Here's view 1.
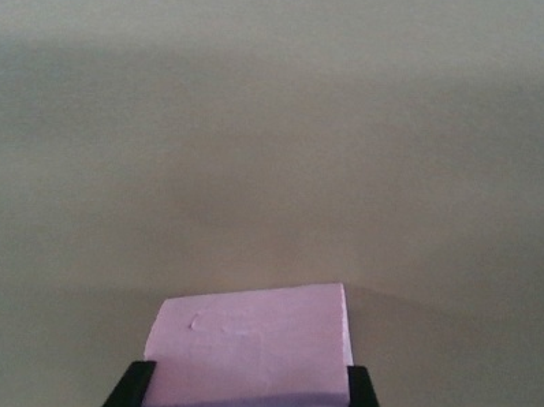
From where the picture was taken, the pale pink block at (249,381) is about 140 millimetres away.
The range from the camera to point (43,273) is 186 millimetres.
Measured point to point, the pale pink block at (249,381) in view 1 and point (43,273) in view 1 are 90 millimetres apart.
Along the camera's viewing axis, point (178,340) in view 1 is 161 millimetres out.
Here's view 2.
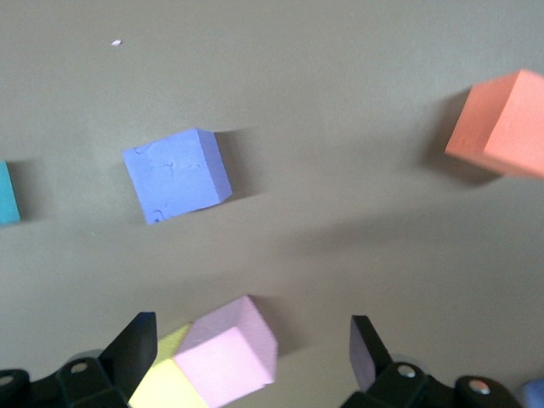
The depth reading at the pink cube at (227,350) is 273 millimetres.
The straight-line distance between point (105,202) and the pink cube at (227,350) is 181 millimetres.
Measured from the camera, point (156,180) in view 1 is 169 millimetres away.
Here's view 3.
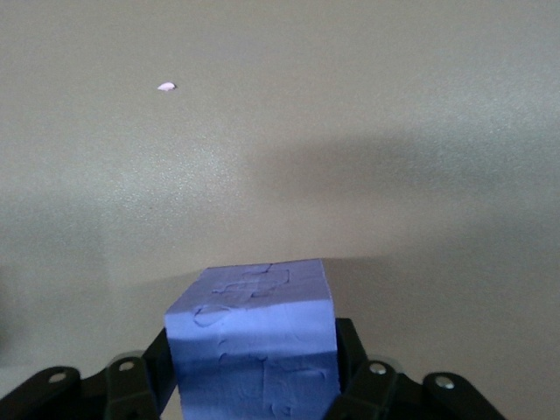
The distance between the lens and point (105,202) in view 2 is 318 millimetres.
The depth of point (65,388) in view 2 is 94 millimetres.
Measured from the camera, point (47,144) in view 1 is 167 millimetres away.
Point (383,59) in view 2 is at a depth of 284 millimetres.
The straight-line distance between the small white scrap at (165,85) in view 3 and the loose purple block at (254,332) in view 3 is 130 millimetres.
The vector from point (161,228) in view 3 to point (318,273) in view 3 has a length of 88 millimetres.
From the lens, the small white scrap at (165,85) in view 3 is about 173 millimetres away.
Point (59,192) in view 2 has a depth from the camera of 319 millimetres.
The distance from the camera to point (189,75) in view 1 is 155 millimetres.
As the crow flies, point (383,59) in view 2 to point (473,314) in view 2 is 256 millimetres.
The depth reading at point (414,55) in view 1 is 148 millimetres.
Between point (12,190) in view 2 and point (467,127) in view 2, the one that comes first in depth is point (467,127) in view 2.
